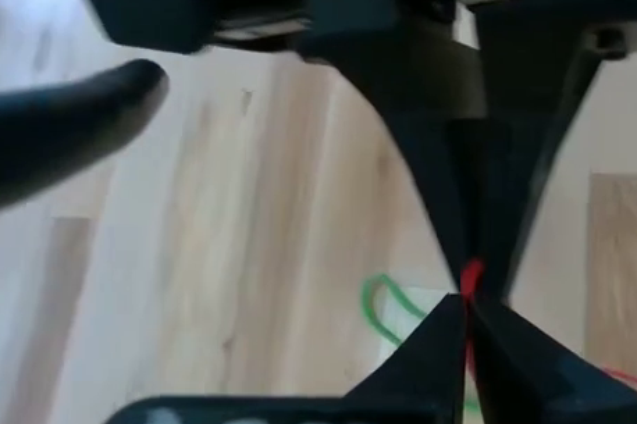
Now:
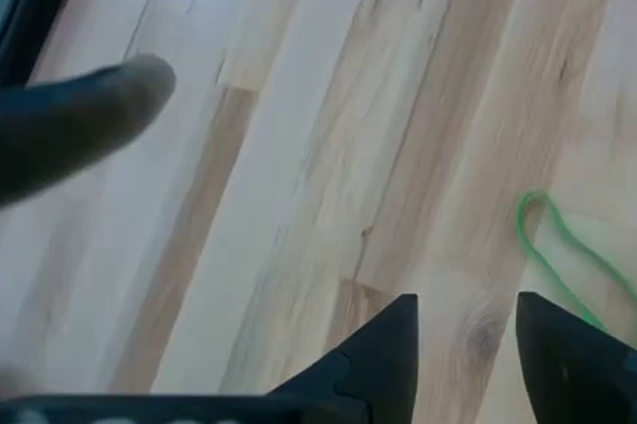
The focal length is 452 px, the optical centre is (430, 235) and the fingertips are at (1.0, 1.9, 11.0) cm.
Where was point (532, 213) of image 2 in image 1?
[377, 294]
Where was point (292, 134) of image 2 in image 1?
[138, 256]
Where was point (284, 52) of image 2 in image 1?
[118, 175]
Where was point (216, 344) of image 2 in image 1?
out of view
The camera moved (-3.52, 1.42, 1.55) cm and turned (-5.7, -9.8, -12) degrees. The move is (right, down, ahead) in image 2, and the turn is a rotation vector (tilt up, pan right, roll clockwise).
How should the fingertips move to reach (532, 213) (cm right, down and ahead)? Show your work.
Match in image 1: (377, 294)
Lens distortion: small
With the camera's turn undone = (377, 294) rotated by (5.7, 9.8, 12) degrees = (448, 245)
Shift in x = 448 - 532 = -84 px
Pixels from centre = 448 - 430 = 18 px
Depth = (focal length * move right - pixels from centre * move ahead) / shift = (452 * (-3.52) - 18 * 1.55) / (-84) = (-1591.04 - 27.9) / (-84) = -1618.94 / (-84) = 19.3 cm
Right of the camera = (x - centre x) * depth / focal length = (532 - 430) * 19.3 / 452 = 4.4 cm
Down from the camera = (y - centre y) * depth / focal length = (213 - 235) * 19.3 / 452 = -0.9 cm
From the fingertips = (right, down, depth) - fingertips = (4.4, -0.9, 19.3) - (1.0, 1.9, 11.0) = (3.4, -2.8, 8.3) cm
If I closed now, would that point be between the fingertips? no
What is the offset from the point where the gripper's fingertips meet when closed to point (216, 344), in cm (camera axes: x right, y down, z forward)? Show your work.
Match in image 1: out of view, so can't triangulate
Depth ≈ 23.8 cm
Right of the camera = (x - centre x) * depth / focal length = (216 - 430) * 23.8 / 452 = -11.3 cm
Down from the camera = (y - centre y) * depth / focal length = (344 - 235) * 23.8 / 452 = 5.7 cm
From the fingertips = (right, down, depth) - fingertips = (-11.3, 5.7, 23.8) - (1.0, 1.9, 11.0) = (-12.3, 3.8, 12.8) cm
If I closed now, would that point be between the fingertips? no
